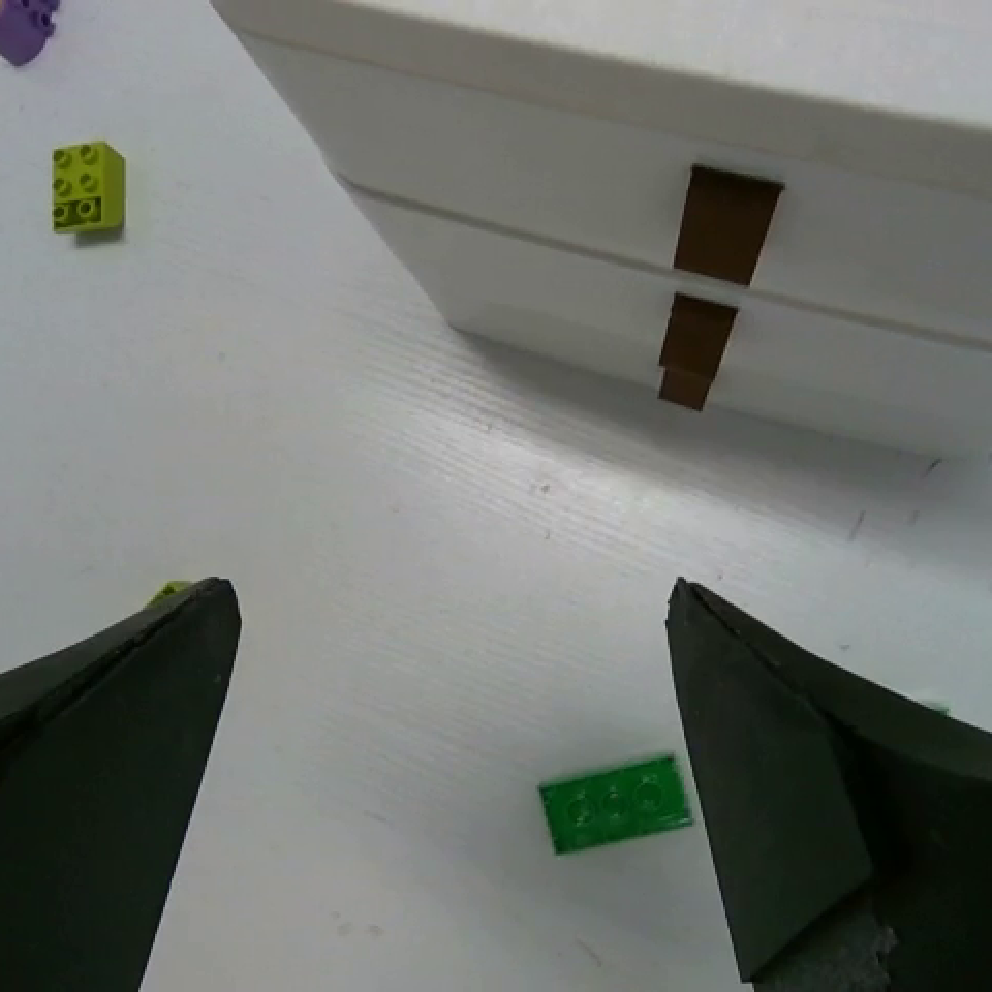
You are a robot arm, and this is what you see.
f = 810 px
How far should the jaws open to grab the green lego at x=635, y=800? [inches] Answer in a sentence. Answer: The width across the green lego at x=635, y=800 works out to 1.2 in.
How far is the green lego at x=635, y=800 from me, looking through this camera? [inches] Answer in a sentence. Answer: Seen from the camera, the green lego at x=635, y=800 lies at a depth of 14.2 in.
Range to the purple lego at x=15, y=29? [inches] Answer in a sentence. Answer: The distance from the camera to the purple lego at x=15, y=29 comes out to 17.8 in.
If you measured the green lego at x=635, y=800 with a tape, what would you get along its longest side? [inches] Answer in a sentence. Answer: Physically, the green lego at x=635, y=800 is about 2.5 in in length.
